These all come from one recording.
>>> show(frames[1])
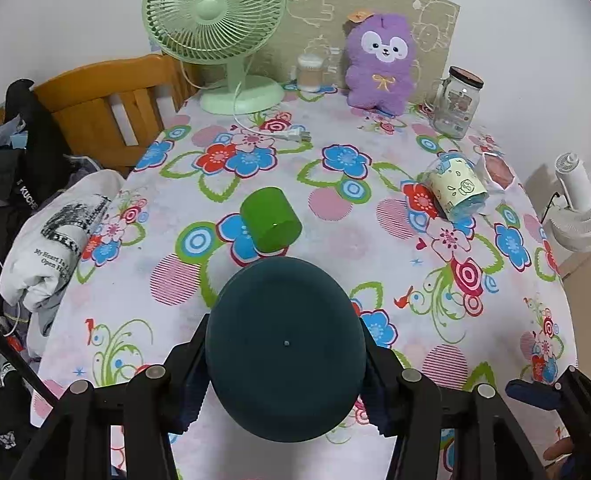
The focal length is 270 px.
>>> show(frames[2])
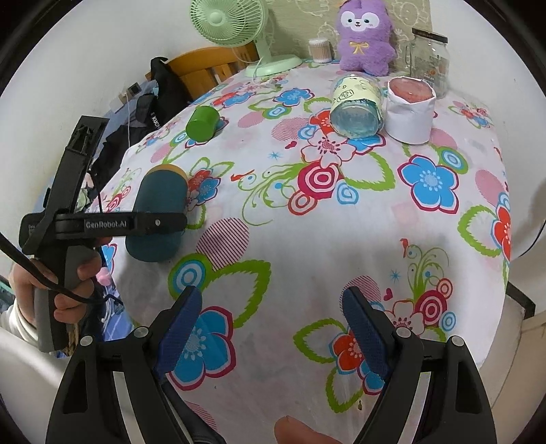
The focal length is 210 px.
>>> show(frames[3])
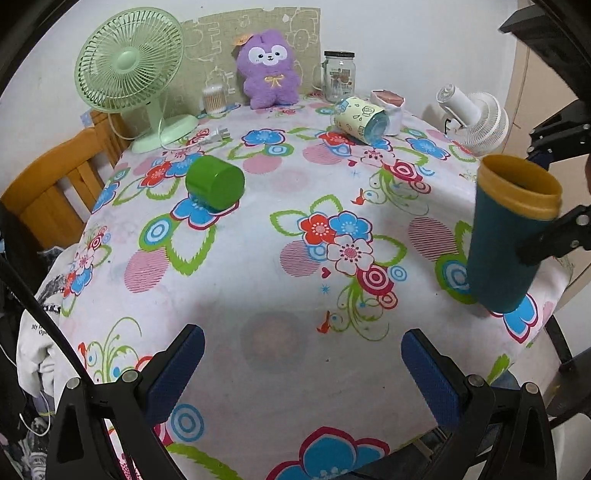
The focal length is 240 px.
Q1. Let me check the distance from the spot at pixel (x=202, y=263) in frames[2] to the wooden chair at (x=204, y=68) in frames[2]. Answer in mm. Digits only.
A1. 929

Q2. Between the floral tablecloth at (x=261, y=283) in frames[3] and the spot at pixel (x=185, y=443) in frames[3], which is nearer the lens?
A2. spot at pixel (x=185, y=443) in frames[3]

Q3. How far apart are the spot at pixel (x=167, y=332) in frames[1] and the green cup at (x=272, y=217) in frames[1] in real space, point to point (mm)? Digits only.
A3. 149

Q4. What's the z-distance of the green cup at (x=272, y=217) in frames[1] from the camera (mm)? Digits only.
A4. 251

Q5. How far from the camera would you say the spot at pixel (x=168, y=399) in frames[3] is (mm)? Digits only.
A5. 63

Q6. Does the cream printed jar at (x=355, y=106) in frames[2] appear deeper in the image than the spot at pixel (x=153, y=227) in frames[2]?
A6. Yep.

